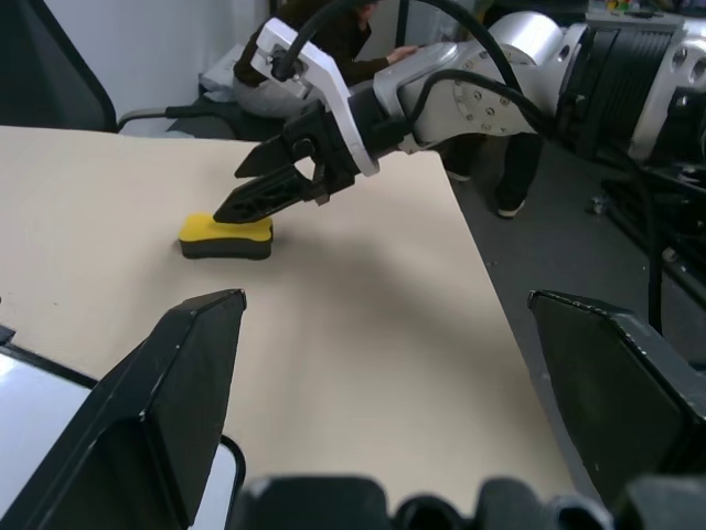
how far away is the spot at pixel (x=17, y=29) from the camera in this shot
80.3cm.
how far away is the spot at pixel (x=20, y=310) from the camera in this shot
25.8cm.
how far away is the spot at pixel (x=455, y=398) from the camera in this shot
24.7cm.
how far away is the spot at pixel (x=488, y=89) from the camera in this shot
24.3cm.
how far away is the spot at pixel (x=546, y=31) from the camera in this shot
22.5cm.
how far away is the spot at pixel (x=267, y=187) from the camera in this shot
30.1cm.
